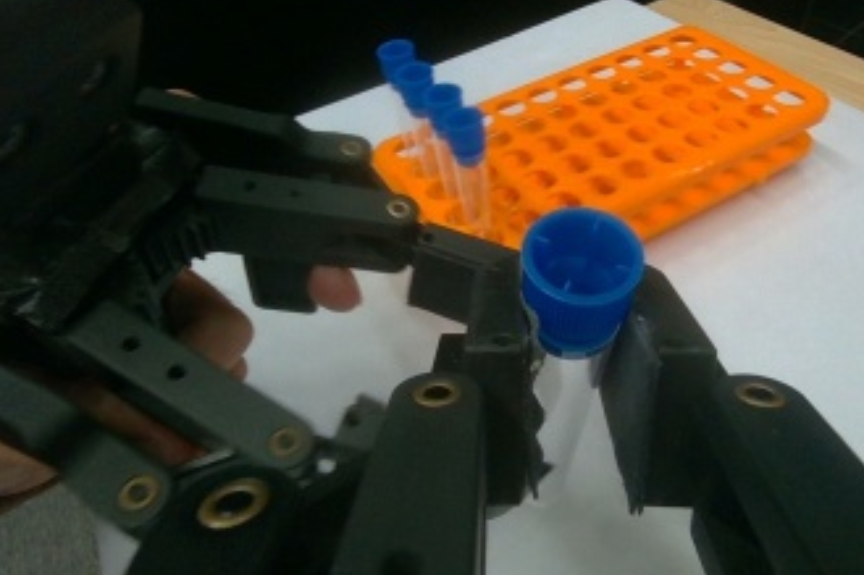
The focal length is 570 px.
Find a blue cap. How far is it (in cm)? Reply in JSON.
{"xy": [579, 276], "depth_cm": 9.5}
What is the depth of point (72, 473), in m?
0.096
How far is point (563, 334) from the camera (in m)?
0.087
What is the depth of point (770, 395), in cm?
7.0
